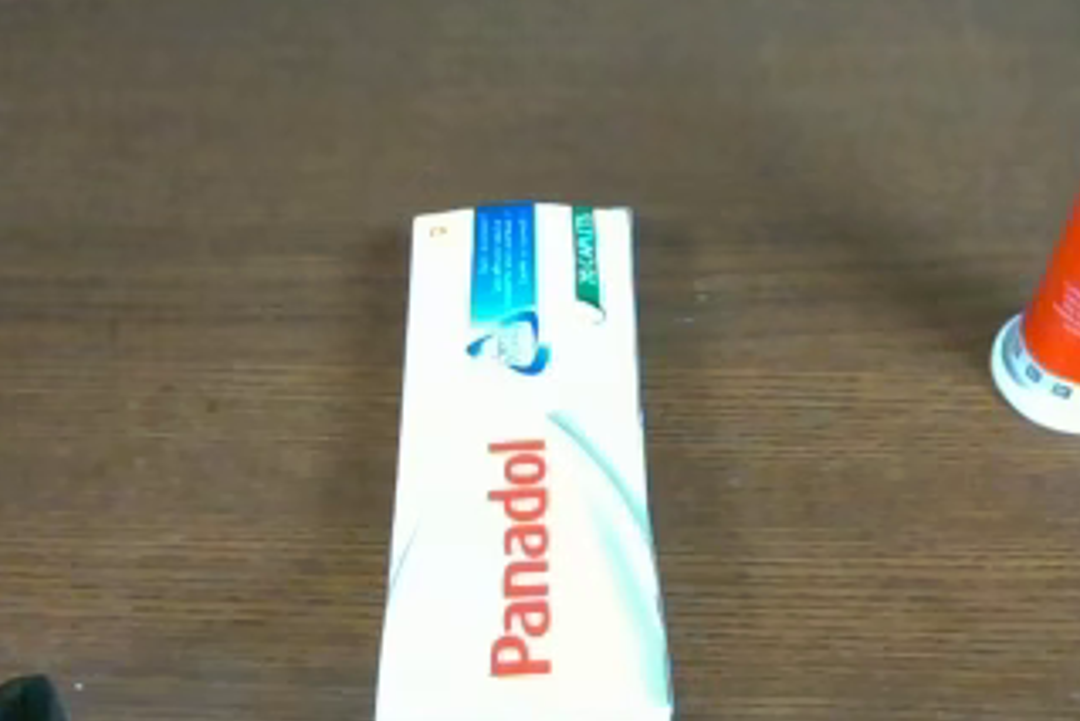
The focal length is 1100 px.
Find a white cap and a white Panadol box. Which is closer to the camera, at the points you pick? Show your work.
White cap: pixel (1074, 407), depth: about 24.9 cm
White Panadol box: pixel (526, 675), depth: about 19.1 cm
Depths: 19.1 < 24.9
Answer: white Panadol box
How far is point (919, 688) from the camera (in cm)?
21.5
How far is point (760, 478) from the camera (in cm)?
24.5
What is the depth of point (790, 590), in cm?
22.9
